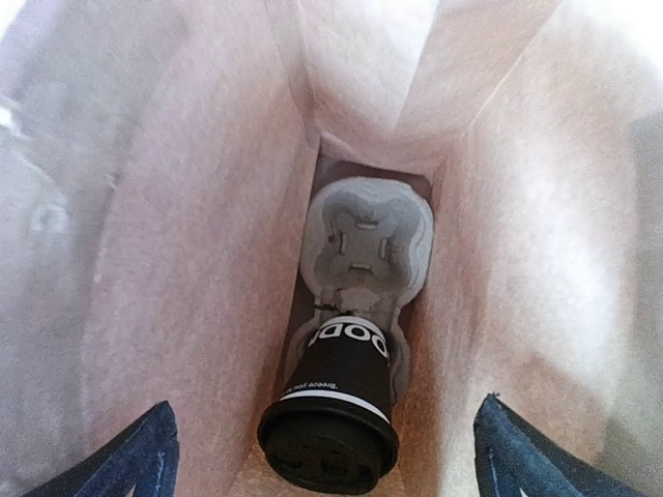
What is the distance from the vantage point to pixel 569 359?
9.2 centimetres

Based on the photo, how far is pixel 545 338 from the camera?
0.11 meters

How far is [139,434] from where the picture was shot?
72 millimetres

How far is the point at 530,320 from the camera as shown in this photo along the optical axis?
11.7 centimetres

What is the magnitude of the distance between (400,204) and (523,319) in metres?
0.16

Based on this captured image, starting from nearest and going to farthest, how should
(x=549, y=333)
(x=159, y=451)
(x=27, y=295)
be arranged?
(x=27, y=295) → (x=159, y=451) → (x=549, y=333)

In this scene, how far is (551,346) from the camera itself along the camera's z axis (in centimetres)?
10.2

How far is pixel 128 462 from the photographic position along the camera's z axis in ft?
0.21

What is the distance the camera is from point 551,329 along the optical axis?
10.4 cm

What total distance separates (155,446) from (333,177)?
0.22 metres

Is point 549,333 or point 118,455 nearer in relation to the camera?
point 118,455

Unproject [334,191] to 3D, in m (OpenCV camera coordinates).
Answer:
(0.008, -0.041, 0.269)

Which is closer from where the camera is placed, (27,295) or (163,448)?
(27,295)

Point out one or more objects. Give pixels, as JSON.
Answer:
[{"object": "pale pulp cup carrier", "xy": [365, 247]}, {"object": "takeout coffee", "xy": [334, 409]}]

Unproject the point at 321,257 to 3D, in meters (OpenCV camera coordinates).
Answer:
(-0.001, 0.009, 0.273)

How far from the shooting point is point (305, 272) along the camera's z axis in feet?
0.89

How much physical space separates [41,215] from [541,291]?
0.15 m

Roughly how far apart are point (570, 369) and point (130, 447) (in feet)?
0.41
